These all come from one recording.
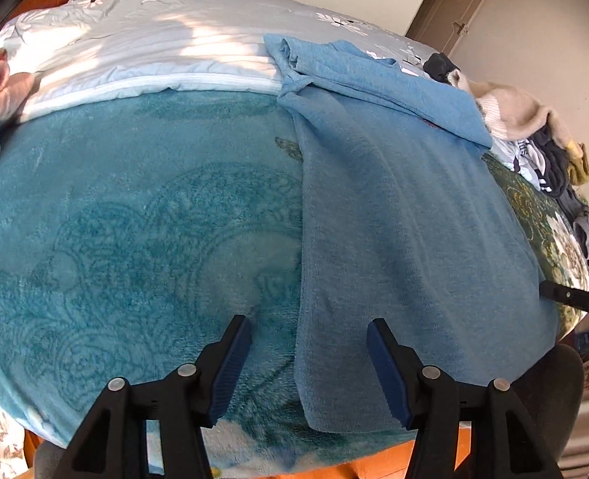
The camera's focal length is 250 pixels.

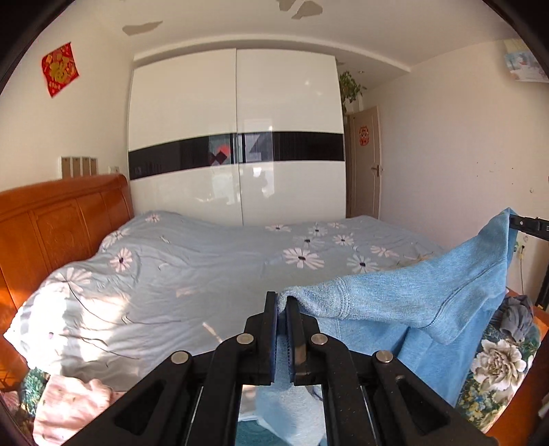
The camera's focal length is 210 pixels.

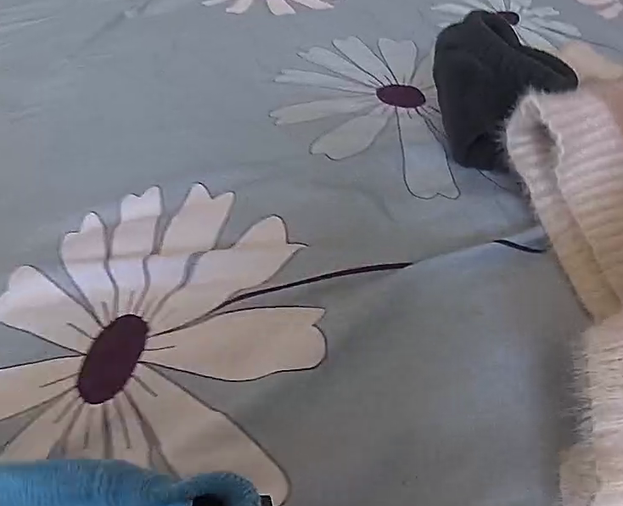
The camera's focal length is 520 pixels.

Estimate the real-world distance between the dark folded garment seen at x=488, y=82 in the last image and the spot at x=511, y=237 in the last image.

77 millimeters.

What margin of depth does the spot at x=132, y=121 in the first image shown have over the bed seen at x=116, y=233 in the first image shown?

58 millimeters.

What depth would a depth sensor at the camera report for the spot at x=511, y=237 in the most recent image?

236 millimeters.

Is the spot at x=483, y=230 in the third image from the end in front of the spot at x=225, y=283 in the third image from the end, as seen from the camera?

No.

